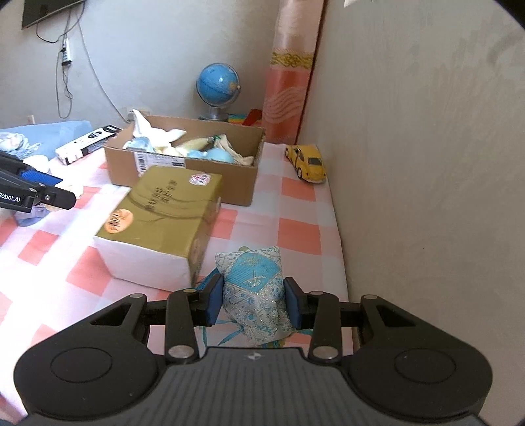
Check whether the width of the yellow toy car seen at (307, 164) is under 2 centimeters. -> No
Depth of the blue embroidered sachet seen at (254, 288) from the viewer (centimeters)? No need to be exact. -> 13 centimeters
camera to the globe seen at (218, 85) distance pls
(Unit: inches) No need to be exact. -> 38 inches
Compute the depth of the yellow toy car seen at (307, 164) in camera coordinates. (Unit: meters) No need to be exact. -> 0.40 meters
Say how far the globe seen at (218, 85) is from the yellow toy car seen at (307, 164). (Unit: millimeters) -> 805 millimeters
